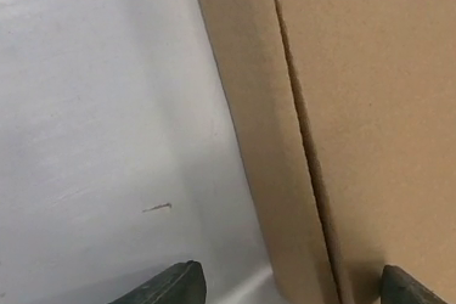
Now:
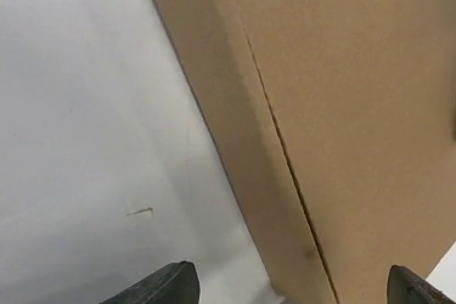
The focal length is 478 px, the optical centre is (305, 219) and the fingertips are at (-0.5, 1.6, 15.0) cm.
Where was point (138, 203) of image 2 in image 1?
[154, 200]
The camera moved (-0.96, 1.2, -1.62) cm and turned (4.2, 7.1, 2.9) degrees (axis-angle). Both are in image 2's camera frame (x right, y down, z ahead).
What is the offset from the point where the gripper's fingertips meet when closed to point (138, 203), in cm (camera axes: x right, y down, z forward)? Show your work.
Same point in image 1: (154, 200)
Lens distortion: small
With the camera's turn undone = (154, 200) rotated by (-4.2, -7.1, -2.9) degrees = (86, 245)
Disparity in x = 86 - 138 = -52 px
Pixels from centre = 86 - 305 = -219 px
Depth = (focal length · move right - pixels from centre · move ahead) / disparity = (478 · (-0.96) - (-219) · (-1.62)) / (-52) = (-458.88 - 354.78) / (-52) = -813.66 / (-52) = 15.6 cm
Right of the camera = (x - centre x) · depth / focal length = (138 - 305) · 15.6 / 478 = -5.5 cm
Down from the camera = (y - centre y) · depth / focal length = (203 - 219) · 15.6 / 478 = -0.5 cm
Offset = (right, down, depth) - fingertips = (-5.5, -0.5, 15.6) - (-0.5, 1.6, 15.0) = (-5.0, -2.1, 0.6) cm
Between the fingers? no
